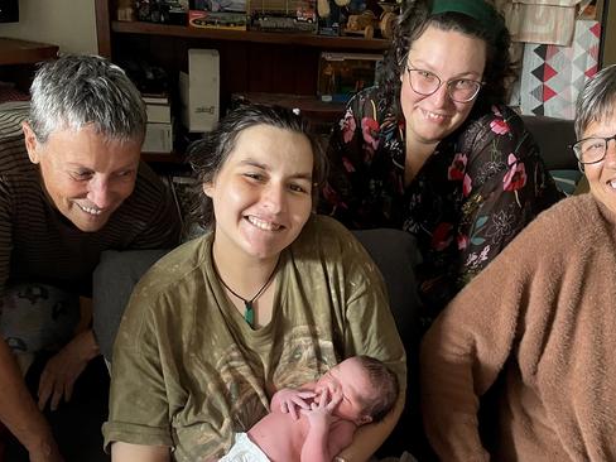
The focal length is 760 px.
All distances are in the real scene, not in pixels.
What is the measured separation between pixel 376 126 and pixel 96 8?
60.3 inches

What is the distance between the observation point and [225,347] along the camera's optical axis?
4.50ft

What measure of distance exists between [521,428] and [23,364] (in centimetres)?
113

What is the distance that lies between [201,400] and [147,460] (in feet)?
0.44

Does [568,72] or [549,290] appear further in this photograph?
[568,72]

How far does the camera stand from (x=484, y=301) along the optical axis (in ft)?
4.81

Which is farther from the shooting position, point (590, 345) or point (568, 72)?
point (568, 72)

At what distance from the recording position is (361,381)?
1362mm

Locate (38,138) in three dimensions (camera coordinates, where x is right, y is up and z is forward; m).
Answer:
(-0.49, 0.17, 1.40)

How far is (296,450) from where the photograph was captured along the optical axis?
1339 mm

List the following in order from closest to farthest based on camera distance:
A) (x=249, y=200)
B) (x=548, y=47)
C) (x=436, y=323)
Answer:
1. (x=249, y=200)
2. (x=436, y=323)
3. (x=548, y=47)

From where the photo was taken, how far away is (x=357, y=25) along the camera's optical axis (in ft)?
10.4

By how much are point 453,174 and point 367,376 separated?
672 mm

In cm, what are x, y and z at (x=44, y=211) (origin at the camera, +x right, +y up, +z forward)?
(-53, 4, 154)

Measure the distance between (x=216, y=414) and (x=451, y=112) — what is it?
2.84ft

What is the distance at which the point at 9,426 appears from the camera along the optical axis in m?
1.56

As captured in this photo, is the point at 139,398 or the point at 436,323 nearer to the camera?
the point at 139,398

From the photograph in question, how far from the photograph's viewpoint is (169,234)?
171cm

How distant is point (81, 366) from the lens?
1.71 metres

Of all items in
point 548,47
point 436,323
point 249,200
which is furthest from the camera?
point 548,47

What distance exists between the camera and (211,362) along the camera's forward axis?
53.9 inches

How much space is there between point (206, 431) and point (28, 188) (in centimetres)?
59

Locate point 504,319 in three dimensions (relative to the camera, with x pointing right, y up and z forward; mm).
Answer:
(377, -171, 1448)
